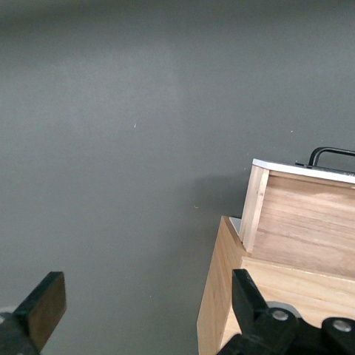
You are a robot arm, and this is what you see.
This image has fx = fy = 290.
> How far across, left or right, is the handle at 351,154 from the jaws (centimeters)? Reply in plain English.
The arm's lateral step to align the jaws with the handle at 351,154 is 28.0 cm right.
> From the fingertips, how far forward (along the gripper axis) is the handle at 351,154 (centimeters)? Reply in plain English.
Depth-wise, along the approach, the handle at 351,154 lies in front of the fingers by 26.4 cm.
